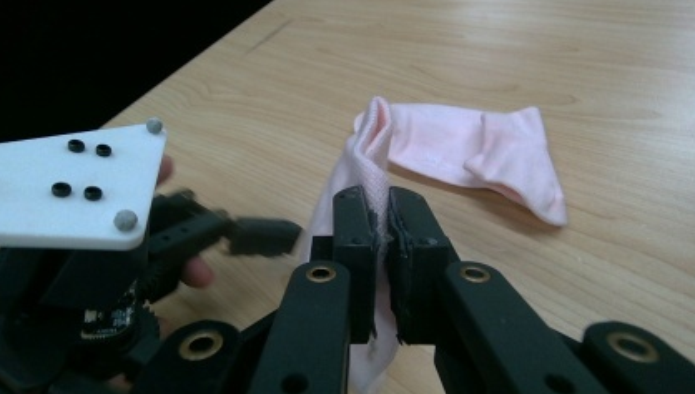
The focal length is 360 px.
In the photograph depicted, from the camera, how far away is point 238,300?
224 millimetres

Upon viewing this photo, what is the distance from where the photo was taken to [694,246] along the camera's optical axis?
7.12 inches

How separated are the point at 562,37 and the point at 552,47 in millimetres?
17

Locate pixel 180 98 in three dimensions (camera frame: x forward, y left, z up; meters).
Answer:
(0.404, 0.188, 0.110)

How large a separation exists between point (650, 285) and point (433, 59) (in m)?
0.24

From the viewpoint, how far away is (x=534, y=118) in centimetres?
24.1

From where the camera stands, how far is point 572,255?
192 millimetres

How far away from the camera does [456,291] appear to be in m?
0.06

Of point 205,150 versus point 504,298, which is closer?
point 504,298

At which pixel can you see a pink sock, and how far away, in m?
(366,177), 0.101 m

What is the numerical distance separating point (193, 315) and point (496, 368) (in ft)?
0.71

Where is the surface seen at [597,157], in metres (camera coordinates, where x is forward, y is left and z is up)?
(0.227, -0.158, 0.025)

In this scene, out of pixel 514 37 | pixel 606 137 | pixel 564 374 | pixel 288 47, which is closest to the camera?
pixel 564 374

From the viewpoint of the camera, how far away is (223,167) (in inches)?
12.15

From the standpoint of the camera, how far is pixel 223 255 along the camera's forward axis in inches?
9.80

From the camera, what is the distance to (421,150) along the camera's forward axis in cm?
26.1

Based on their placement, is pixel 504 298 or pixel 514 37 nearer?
pixel 504 298

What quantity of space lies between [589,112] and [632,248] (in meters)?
0.11
